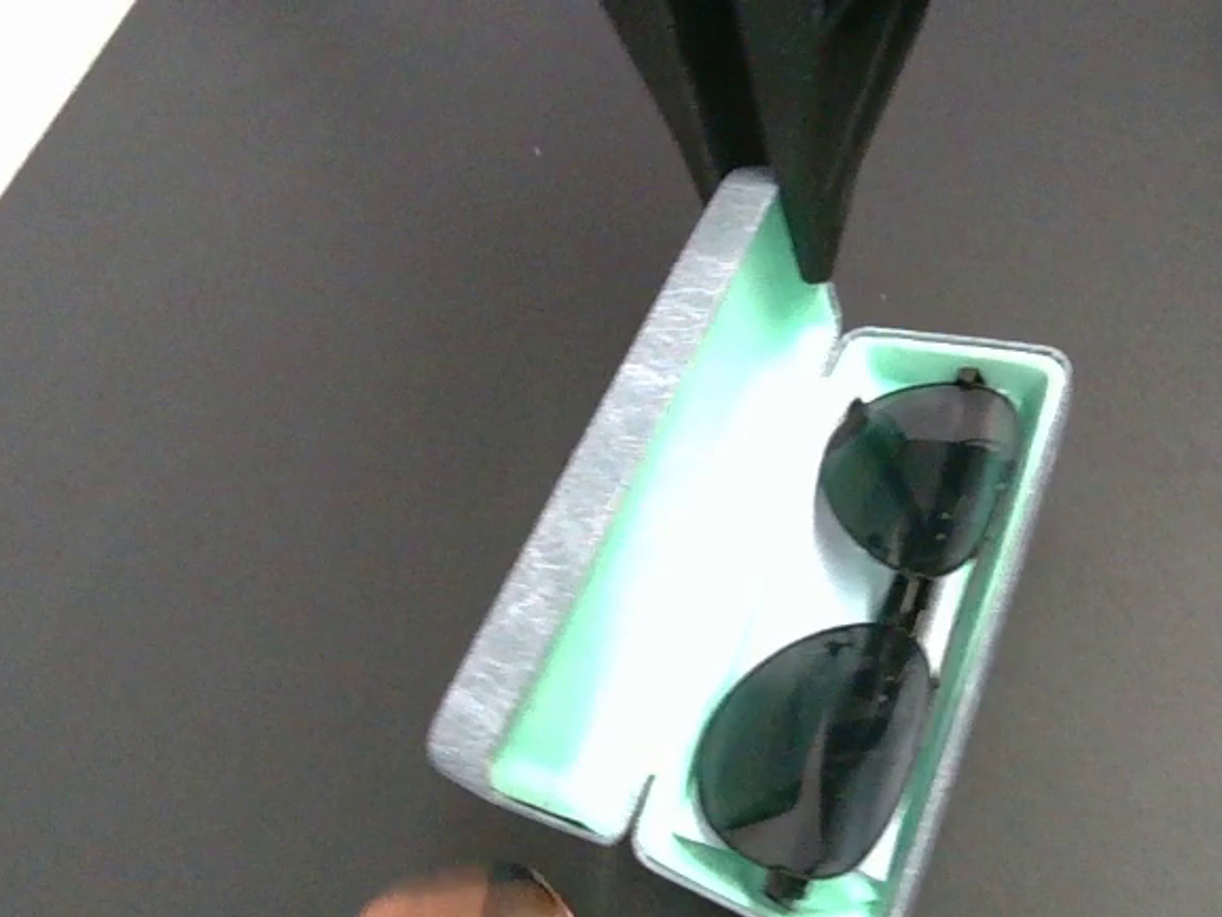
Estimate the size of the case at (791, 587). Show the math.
Real span ≈ 15.8 cm
Edge pixels: (646, 863), (925, 333)
Span in pixels = √((925 - 646)² + (863 - 333)²) = 599 px
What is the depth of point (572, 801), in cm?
19.7
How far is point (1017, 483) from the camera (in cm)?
22.9
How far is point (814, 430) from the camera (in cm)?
26.5
